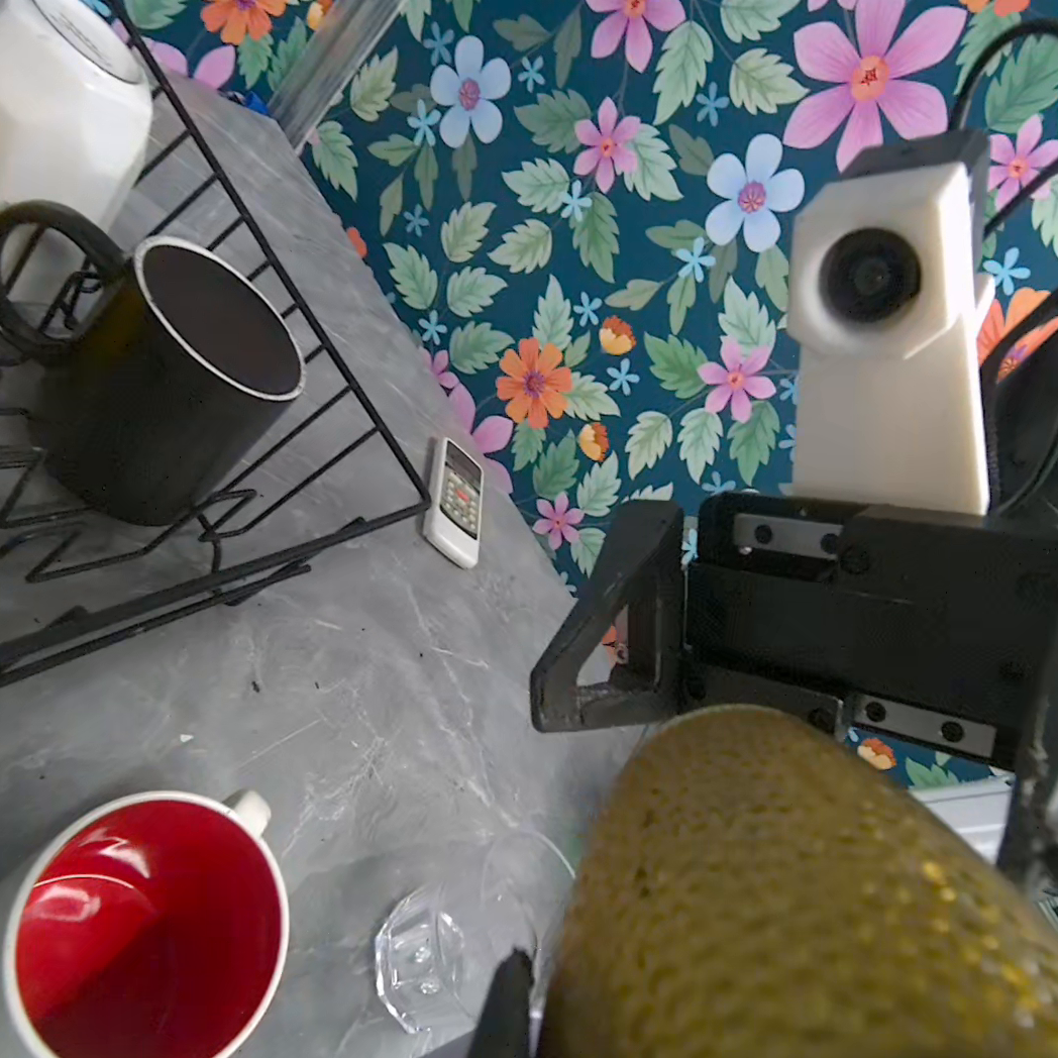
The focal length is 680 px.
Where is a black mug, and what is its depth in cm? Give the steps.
Pixel: (174, 381)
Endpoints: (32, 433), (200, 246)
Apparent span = sqrt((200 - 32)^2 + (433 - 246)^2) = 251 px
True span ≈ 10.8 cm
Distance = focal length * true span / apparent span = 680 * 10.8 / 251 = 29.3 cm
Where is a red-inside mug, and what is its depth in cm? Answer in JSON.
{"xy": [100, 981], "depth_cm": 25.3}
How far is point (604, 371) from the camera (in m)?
0.718
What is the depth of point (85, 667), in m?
0.309
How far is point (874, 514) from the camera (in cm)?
18.1
